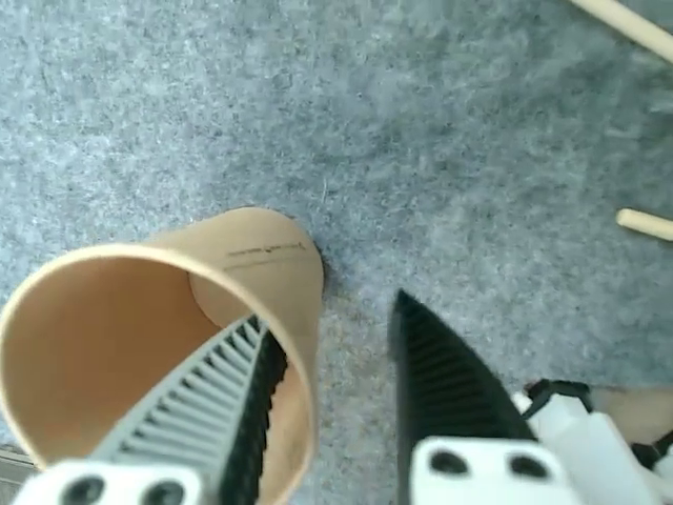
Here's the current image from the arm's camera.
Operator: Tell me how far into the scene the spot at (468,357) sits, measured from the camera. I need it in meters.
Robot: 0.106 m
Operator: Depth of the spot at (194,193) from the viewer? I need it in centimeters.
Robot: 17.7 cm
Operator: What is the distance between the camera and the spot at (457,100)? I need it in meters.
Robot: 0.157 m
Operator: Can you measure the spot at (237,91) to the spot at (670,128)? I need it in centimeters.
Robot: 14.2 cm
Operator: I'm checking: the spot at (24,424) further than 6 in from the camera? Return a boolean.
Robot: False
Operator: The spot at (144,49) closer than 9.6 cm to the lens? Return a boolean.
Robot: False
